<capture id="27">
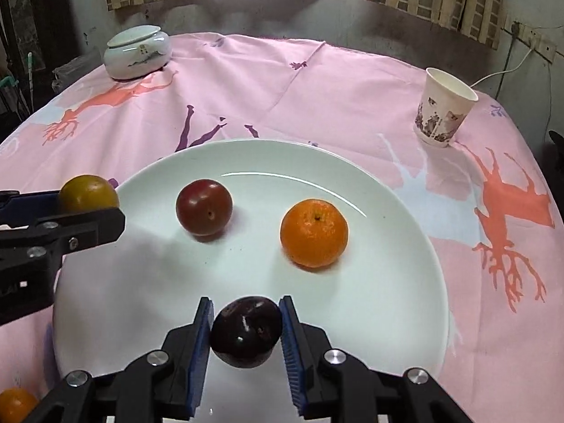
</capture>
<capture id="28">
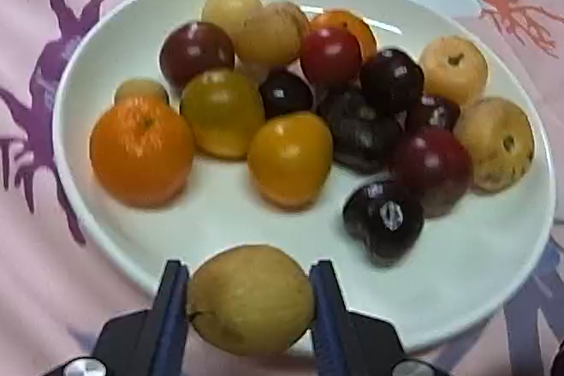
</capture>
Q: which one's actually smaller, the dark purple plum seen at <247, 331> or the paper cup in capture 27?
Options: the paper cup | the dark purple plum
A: the dark purple plum
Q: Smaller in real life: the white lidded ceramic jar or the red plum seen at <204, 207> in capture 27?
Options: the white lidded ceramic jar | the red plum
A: the red plum
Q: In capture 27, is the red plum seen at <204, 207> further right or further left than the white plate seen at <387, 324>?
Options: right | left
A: left
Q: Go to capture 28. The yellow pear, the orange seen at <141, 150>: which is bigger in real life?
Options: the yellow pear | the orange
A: the orange
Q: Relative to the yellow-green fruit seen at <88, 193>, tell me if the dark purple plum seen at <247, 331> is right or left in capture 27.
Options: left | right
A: right
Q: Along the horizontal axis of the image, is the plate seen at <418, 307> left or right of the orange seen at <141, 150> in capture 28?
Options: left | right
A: right
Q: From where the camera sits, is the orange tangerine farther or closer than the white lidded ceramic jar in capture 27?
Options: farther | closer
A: closer
